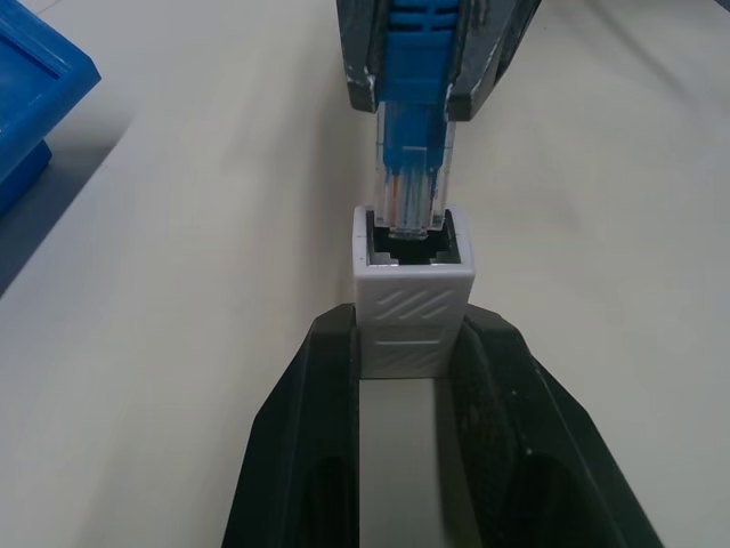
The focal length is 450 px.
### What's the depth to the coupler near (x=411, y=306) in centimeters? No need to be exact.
Around 8cm.

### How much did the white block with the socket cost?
I can't tell its price from the photo.

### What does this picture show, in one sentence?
It shows two grippers bringing a clear network-style plug with a blue boot together with a white socket block over a pale surface.

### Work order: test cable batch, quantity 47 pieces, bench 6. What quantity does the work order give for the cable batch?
The work order gives a quantity of 47 pieces.

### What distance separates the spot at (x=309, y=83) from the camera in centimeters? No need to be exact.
Around 19cm.

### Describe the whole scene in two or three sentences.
Dark gripper fingers at the bottom hold a white block with a socket in its top, while another gripper above holds a clear plug with a blue boot at the socket's opening. They are over a pale, plain surface. Part of a blue plastic container is visible at the left edge.

